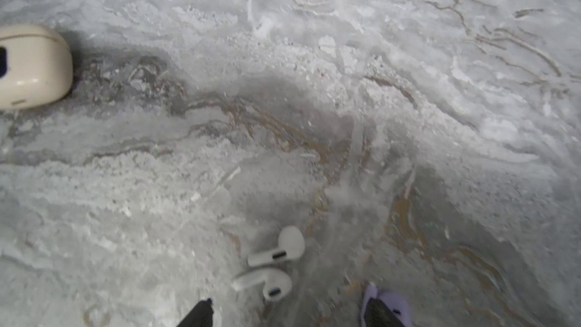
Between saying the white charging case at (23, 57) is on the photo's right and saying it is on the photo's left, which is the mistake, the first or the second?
The first.

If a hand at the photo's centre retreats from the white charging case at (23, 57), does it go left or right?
Right.

